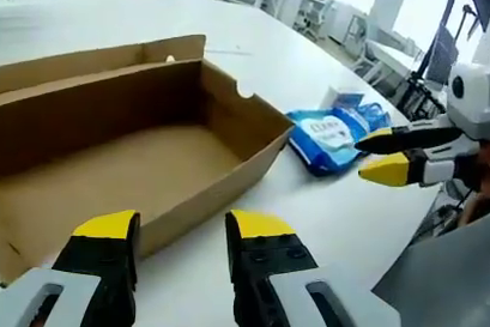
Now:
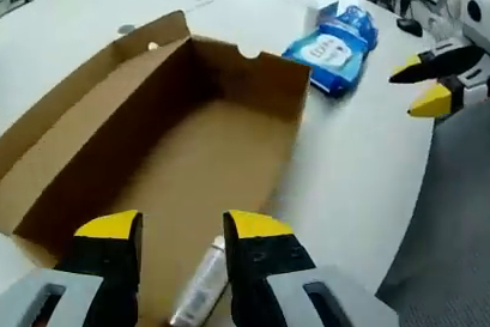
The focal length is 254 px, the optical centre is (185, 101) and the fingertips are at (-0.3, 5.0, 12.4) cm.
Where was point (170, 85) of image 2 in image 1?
[164, 90]
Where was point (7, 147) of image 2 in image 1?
[8, 77]
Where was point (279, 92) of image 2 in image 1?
[254, 137]
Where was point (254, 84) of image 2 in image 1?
[236, 122]
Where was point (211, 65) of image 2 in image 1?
[208, 91]
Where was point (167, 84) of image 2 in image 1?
[163, 88]
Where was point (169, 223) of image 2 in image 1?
[101, 197]
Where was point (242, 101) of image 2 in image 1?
[219, 133]
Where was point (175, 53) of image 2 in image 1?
[180, 64]
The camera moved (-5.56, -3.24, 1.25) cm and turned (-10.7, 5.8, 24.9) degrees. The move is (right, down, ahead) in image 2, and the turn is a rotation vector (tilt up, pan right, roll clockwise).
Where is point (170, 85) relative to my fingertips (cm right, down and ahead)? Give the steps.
Same point in image 1: (164, 90)
Lens distortion: small
Corrected for the turn = (164, 90) rotated by (10.7, -5.8, -24.9) degrees = (125, 59)
Shift in x = 125 - 170 = -45 px
Pixels from centre = 125 - 185 = -60 px
Depth = (focal length * move right - pixels from centre * move ahead) / shift = (254 * (-5.56) - (-60) * 1.25) / (-45) = (-1412.24 - (-75)) / (-45) = -1337.24 / (-45) = 29.7 cm
Right of the camera = (x - centre x) * depth / focal length = (170 - 185) * 29.7 / 254 = -1.8 cm
Down from the camera = (y - centre y) * depth / focal length = (85 - 101) * 29.7 / 254 = -1.9 cm
Offset = (right, down, depth) - fingertips = (-1.8, -1.9, 29.7) - (-0.3, 5.0, 12.4) = (-1.5, -6.9, 17.3) cm
If I closed now, would that point be between the fingertips? no
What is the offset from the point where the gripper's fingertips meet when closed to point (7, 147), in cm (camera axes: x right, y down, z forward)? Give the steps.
Same point in image 1: (8, 77)
Lens distortion: large, but it mostly cancels out here
Corrected for the turn = (8, 77) rotated by (10.7, -5.8, -24.9) degrees = (-37, 116)
Shift in x = -37 - 7 = -44 px
Pixels from centre = -37 - 185 = -222 px
Depth = (focal length * move right - pixels from centre * move ahead) / shift = (254 * (-5.56) - (-222) * 1.25) / (-44) = (-1412.24 - (-277.5)) / (-44) = -1134.74 / (-44) = 25.8 cm
Right of the camera: about -22.4 cm
Down from the camera: about 5.8 cm
Offset = (right, down, depth) - fingertips = (-22.4, 5.8, 25.8) - (-0.3, 5.0, 12.4) = (-22.1, 0.8, 13.4) cm
If I closed now, would that point be between the fingertips? no
